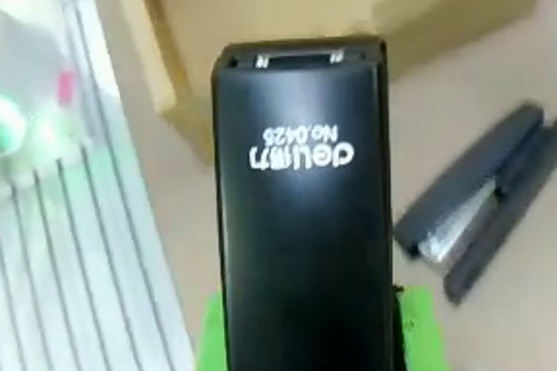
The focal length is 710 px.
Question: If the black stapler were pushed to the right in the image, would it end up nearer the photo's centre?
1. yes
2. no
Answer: 2.

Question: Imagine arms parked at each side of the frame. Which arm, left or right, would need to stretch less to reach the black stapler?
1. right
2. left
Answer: 1.

